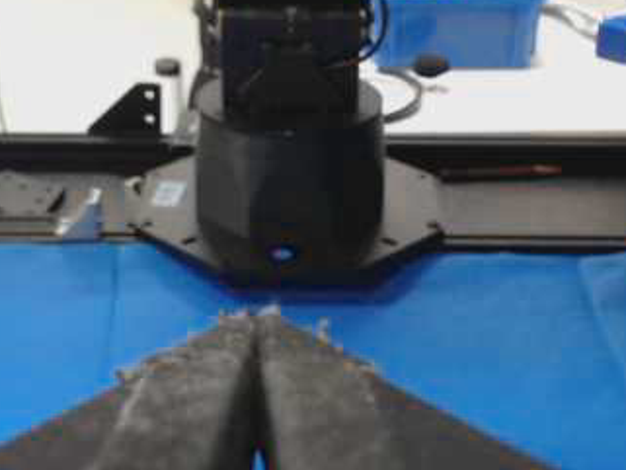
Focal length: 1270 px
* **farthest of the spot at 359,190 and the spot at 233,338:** spot at 359,190
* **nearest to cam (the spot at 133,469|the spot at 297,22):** spot at 133,469
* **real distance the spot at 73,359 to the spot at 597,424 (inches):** 11.6
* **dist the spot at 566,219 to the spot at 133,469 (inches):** 32.7
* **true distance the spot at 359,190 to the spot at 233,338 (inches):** 26.6
